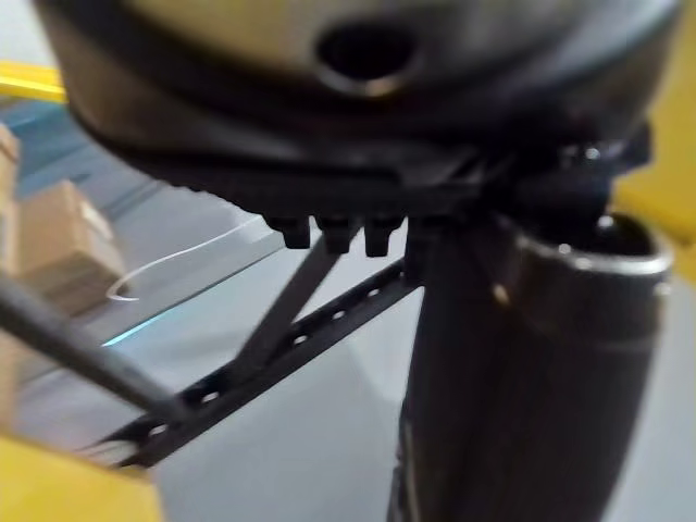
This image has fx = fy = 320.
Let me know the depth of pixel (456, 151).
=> 5.4cm.
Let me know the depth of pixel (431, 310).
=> 6.4cm.
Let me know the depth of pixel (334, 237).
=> 12.1cm.
